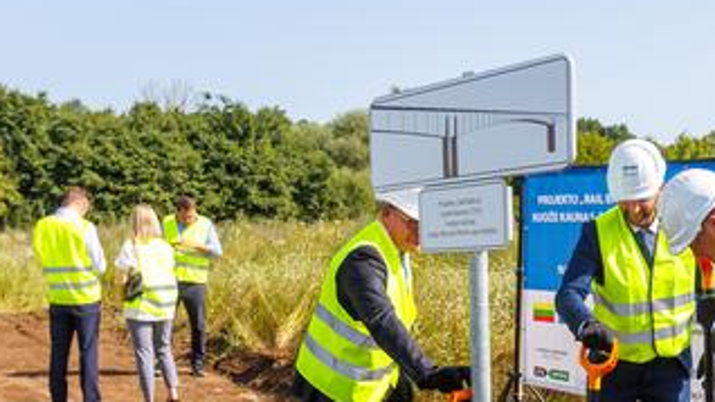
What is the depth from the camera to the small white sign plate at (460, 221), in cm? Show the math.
Opposite edges: (417, 219), (513, 219)
Real size across the view ~ 32.2 cm
Apparent size = 513 - 417 = 96 px
Focal length ~ 930 px
Depth = focal length * real size / apparent size = 930 * 32.2 / 96 = 311.9 cm
